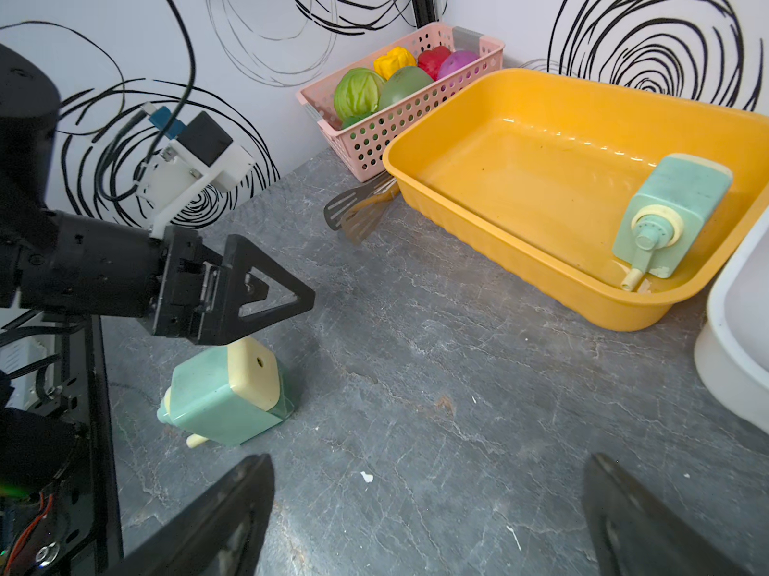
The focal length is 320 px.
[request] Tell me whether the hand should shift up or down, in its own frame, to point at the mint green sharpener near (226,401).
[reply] down
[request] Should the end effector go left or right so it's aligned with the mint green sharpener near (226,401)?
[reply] left
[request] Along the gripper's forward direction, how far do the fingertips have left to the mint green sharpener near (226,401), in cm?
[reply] approx. 12.1 centimeters
